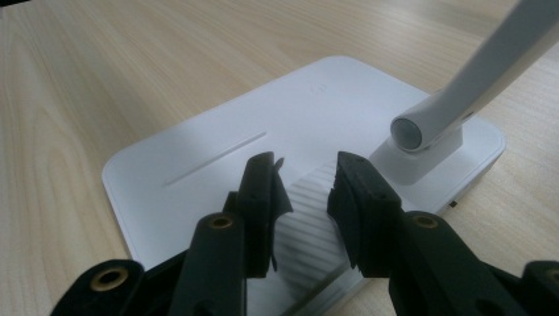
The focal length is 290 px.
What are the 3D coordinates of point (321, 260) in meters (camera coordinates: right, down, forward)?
(0.014, 0.035, 0.099)

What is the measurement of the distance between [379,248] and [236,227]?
0.036 meters

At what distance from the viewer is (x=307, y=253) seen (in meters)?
0.100

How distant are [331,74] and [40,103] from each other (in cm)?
20.6

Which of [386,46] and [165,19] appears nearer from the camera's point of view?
[386,46]

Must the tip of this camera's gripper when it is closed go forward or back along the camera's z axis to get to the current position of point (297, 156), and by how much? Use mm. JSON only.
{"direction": "forward", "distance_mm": 26}

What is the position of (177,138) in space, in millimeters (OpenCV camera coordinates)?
(-54, -10, 151)

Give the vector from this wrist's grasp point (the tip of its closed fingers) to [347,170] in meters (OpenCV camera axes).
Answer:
(0.012, -0.003, -0.026)

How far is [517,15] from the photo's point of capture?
66mm

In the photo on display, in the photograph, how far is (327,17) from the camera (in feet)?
0.908

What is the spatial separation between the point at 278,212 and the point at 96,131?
0.476ft

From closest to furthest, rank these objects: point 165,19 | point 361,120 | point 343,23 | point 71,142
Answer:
point 361,120 → point 71,142 → point 343,23 → point 165,19

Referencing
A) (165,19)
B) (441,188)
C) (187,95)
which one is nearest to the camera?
(441,188)

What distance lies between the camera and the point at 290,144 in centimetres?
14.4

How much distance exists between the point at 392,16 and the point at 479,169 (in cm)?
20.7

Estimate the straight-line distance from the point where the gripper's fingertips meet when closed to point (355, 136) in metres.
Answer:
0.048

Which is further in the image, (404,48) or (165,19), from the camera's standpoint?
(165,19)

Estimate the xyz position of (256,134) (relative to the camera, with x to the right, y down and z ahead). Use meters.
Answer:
(-0.012, -0.012, 0.150)

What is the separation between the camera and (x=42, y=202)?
14.6 cm

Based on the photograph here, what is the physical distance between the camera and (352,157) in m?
0.095

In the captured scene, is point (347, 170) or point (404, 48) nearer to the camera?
point (347, 170)

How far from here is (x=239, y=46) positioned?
0.805ft

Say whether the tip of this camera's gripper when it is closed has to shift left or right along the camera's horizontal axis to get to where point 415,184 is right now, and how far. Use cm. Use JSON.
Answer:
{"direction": "right", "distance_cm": 4.9}

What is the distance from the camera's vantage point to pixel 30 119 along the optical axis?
0.191m

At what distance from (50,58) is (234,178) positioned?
0.758 ft

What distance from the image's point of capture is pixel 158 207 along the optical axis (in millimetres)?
123

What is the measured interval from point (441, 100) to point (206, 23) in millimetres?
252
